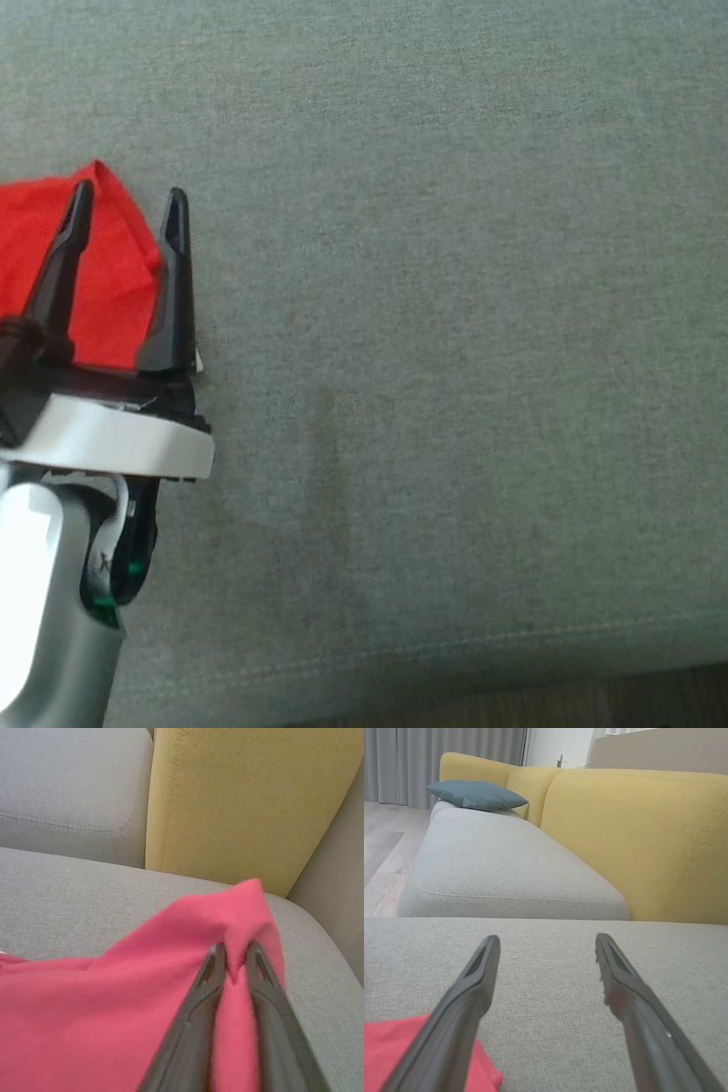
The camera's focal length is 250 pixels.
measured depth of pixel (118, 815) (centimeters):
53.4
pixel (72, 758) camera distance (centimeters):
63.6
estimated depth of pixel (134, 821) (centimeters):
55.5
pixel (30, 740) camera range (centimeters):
64.3
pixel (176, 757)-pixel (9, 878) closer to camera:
pixel (9, 878)
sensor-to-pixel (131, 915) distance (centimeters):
27.4
